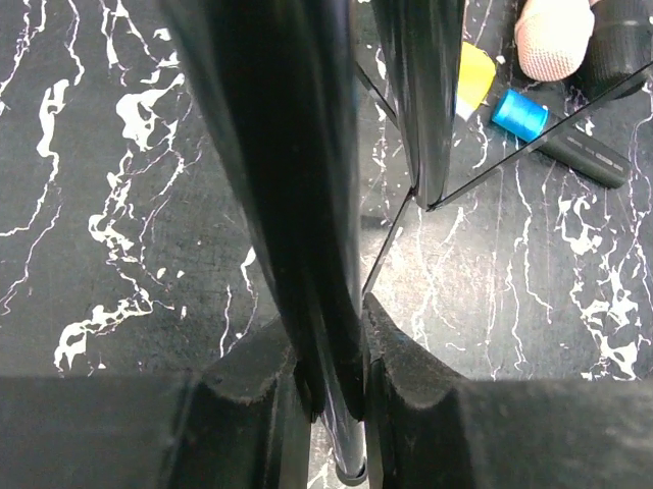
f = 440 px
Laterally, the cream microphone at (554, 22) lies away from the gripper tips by 0.141 metres to the right.
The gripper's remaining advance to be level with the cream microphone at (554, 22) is 0.216 metres.
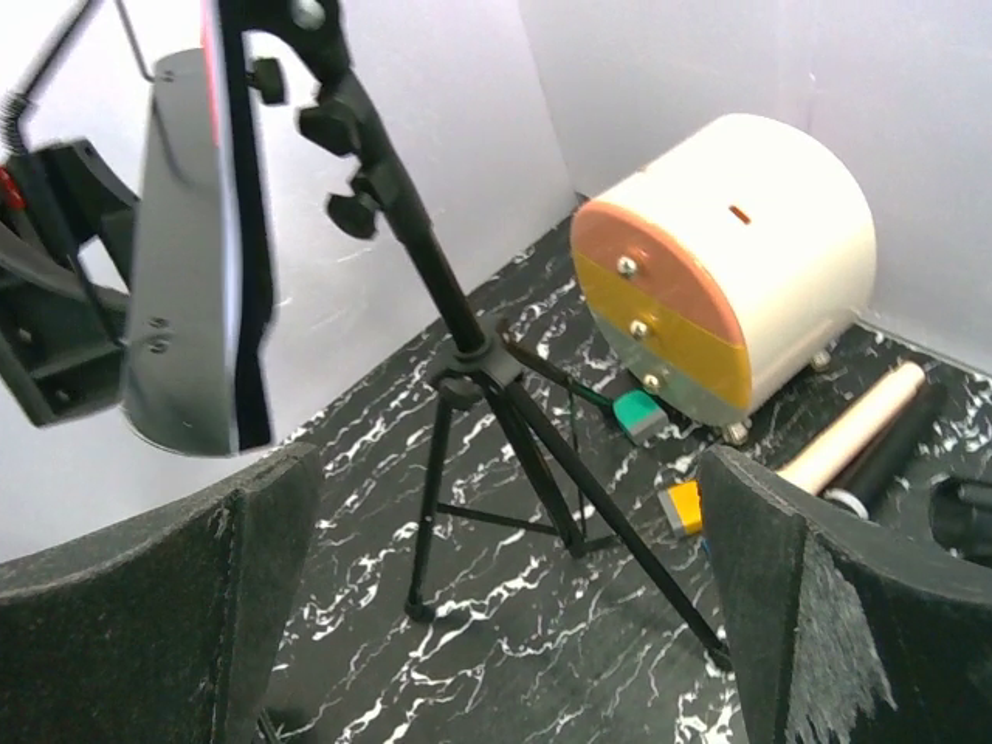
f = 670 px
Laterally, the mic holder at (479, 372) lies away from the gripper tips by 0.029 metres to the left.
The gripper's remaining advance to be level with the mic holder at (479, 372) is 0.195 metres.
